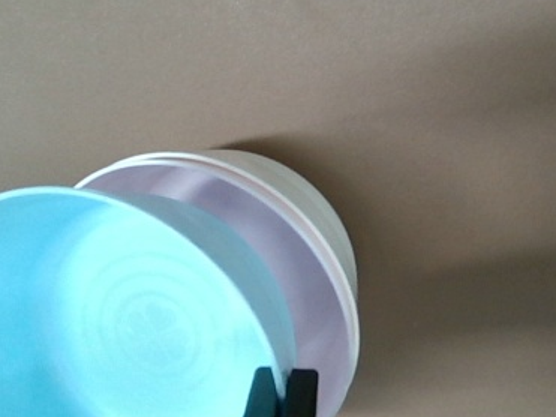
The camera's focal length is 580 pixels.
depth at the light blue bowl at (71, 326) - 7.9 in.
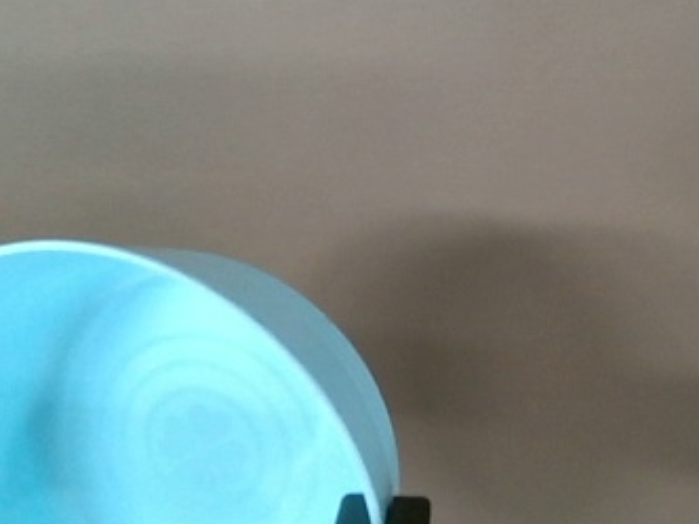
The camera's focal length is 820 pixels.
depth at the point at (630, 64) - 8.6 in.
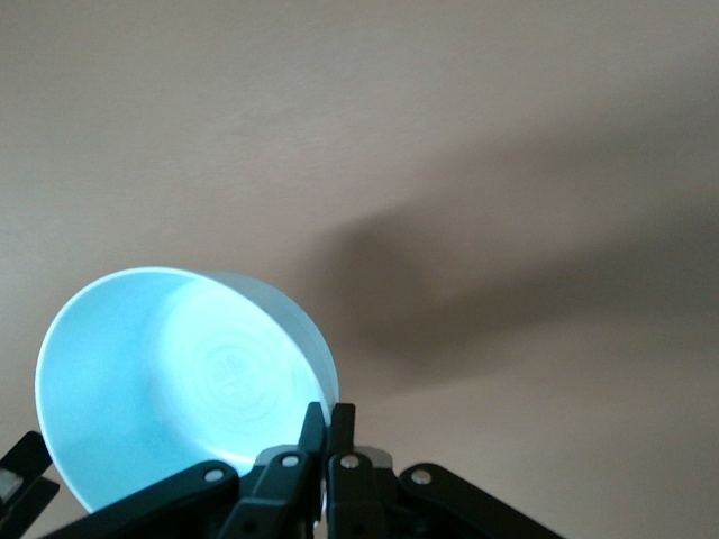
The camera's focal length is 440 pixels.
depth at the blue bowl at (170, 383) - 7.7 in.
